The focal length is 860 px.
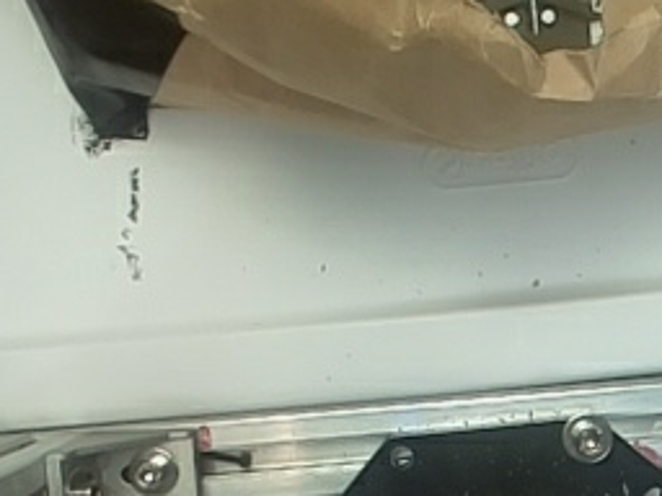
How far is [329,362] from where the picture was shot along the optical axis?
0.289 metres

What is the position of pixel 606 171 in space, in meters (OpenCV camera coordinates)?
(0.092, -0.027, 0.286)

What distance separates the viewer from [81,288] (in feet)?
0.994

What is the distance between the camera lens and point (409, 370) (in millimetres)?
285

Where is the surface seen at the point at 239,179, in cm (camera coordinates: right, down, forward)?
(-3.2, -2.4, 30.1)

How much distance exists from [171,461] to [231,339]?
0.046 meters

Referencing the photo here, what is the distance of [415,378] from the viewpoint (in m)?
0.285

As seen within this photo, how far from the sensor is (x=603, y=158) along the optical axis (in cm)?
28.6

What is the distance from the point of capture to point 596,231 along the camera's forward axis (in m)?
0.284

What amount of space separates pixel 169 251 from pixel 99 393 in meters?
0.055

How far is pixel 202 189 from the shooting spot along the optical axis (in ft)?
0.991

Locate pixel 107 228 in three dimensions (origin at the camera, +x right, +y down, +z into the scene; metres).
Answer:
(-0.078, -0.007, 0.305)

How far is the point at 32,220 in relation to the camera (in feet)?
1.012

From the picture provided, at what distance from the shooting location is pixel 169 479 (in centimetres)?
29.0
